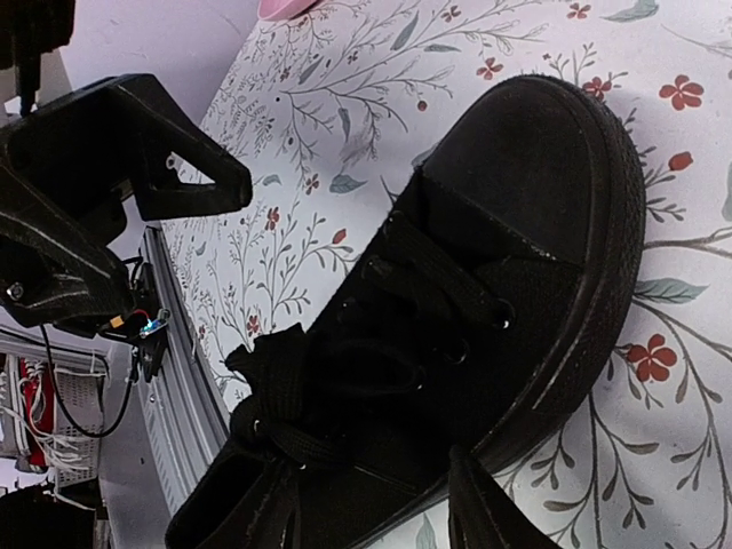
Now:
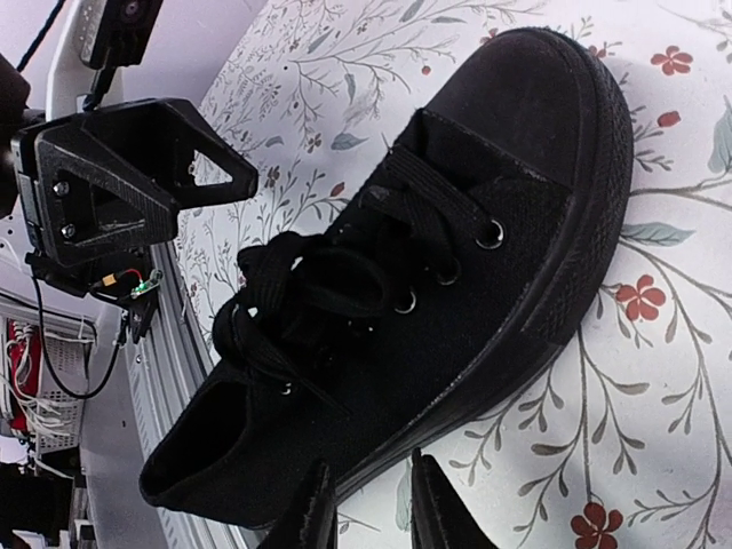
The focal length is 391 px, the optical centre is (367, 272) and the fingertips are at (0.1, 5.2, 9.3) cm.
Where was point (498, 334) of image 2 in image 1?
[510, 412]
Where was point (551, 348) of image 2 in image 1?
[562, 416]
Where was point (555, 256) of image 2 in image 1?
[564, 337]
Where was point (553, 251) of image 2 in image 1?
[562, 332]
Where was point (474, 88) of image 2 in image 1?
[476, 152]
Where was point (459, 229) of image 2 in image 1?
[466, 312]
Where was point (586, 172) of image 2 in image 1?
[597, 249]
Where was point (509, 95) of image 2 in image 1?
[515, 162]
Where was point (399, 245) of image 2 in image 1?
[405, 326]
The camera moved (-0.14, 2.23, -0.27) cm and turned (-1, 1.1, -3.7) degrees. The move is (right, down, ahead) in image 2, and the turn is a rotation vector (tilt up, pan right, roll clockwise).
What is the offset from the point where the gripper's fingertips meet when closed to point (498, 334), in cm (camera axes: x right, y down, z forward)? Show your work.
Match in image 1: (510, 412)
Lens distortion: too large to triangulate
Estimated depth ≈ 10.1 cm
Right of the camera ≈ 3.5 cm
Down from the camera ≈ 1.7 cm
From the fingertips = (right, down, depth) - fingertips = (3.5, 1.7, 10.1) - (0.1, 5.2, 9.3) = (3.4, -3.5, 0.8) cm
Would the fingertips close on that exact spot? no
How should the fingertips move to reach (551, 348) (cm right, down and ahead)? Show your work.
Match in image 1: (562, 416)
Lens distortion: too large to triangulate
Estimated depth ≈ 10.7 cm
Right of the camera ≈ 5.5 cm
Down from the camera ≈ 2.3 cm
From the fingertips = (right, down, depth) - fingertips = (5.5, 2.3, 10.7) - (0.1, 5.2, 9.3) = (5.4, -2.9, 1.4) cm
Would the fingertips close on that exact spot? no
